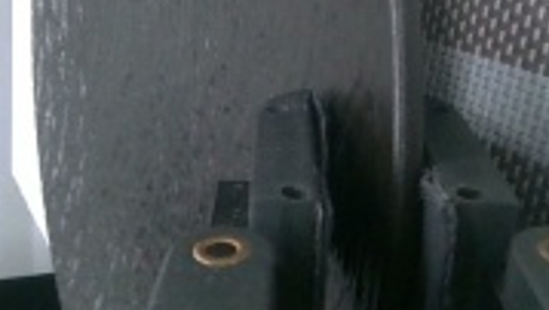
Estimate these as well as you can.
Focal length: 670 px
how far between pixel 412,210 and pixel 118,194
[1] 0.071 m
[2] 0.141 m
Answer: 2
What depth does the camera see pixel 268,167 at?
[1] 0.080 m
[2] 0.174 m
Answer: 1
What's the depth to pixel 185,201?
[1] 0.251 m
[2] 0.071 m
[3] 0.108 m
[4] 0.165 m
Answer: 4
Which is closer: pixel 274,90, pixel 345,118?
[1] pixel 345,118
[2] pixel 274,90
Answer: 1
